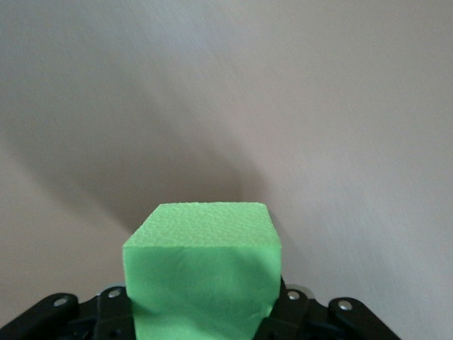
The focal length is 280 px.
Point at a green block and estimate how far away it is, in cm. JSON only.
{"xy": [203, 261], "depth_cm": 10.2}
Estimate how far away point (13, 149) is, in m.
0.181
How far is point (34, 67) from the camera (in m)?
0.171
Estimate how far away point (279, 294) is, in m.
0.107
